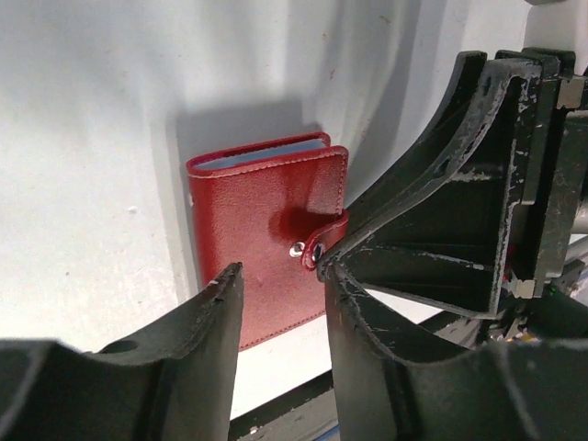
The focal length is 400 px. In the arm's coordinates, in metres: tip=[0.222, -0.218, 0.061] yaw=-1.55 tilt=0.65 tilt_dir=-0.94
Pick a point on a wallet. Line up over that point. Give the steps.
Wallet: at (266, 186)
Where the gripper would land: (238, 228)
Gap right in the picture ≈ 0.014 m
Gap up in the picture ≈ 0.018 m
Picture right, in the arm's axes = (cos(yaw), sin(yaw)) = (cos(-1.55), sin(-1.55)) = (0.021, -1.000)
Picture up, in the arm's axes = (-sin(yaw), cos(yaw)) = (1.000, 0.021)
Move = gap right × picture right + gap up × picture up = 0.014 × (0.021, -1.000) + 0.018 × (1.000, 0.021) = (0.018, -0.014) m
Target = tip + move = (0.222, -0.218) + (0.018, -0.014) = (0.240, -0.232) m
Distance to move = √(0.018² + (-0.014)²) = 0.023 m
Lined up before moving (within 0.02 m)? 0.023 ≥ 0.02, so no
